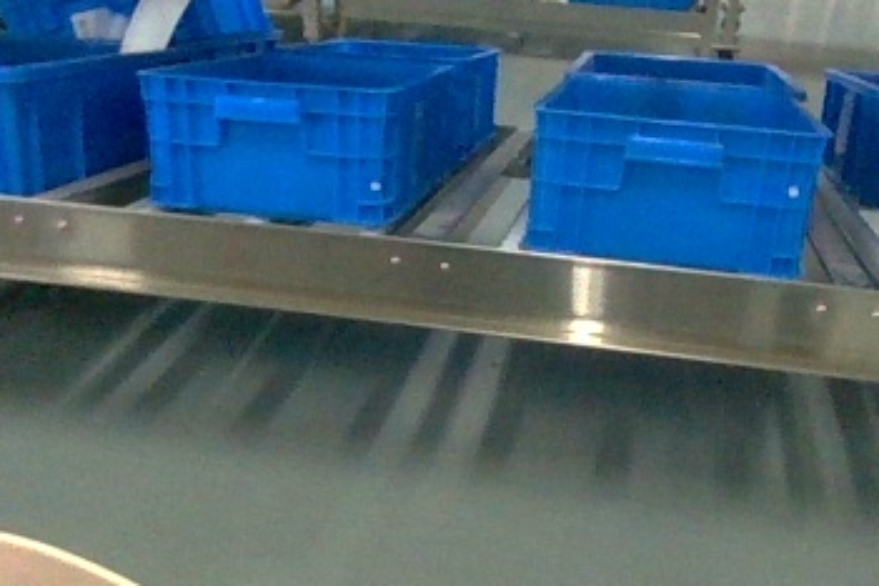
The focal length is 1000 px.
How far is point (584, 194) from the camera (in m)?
1.148
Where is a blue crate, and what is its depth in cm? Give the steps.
Position in the image: (654, 169)
Opposite edges: (537, 158), (815, 188)
Size in the image = sqrt((815 - 537)^2 + (188 - 158)^2) = 280 px
Real size: about 31.0 cm
Distance from the camera = focal length * real size / size in the image = 1000 * 31.0 / 280 = 110.7 cm
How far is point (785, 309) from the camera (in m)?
1.102
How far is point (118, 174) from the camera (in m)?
1.394
